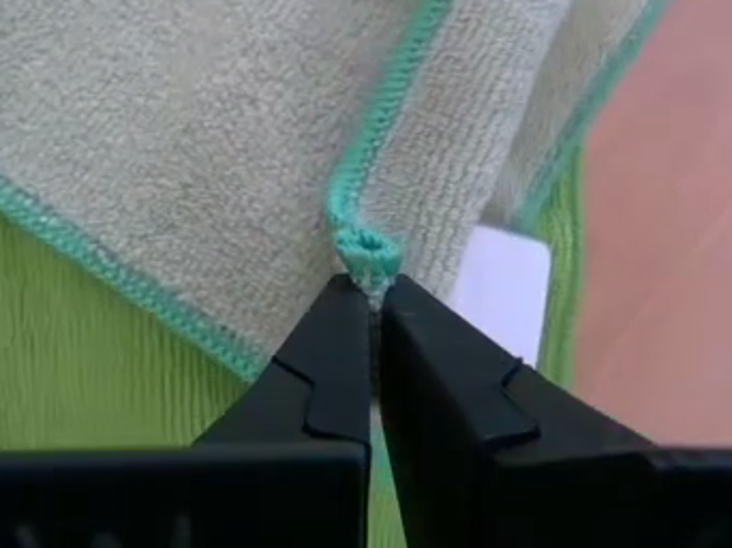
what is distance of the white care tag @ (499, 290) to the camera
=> 17.0 cm
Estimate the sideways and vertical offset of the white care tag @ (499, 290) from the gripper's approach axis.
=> 3.9 cm to the right and 2.6 cm down
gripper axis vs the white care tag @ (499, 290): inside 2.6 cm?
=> no
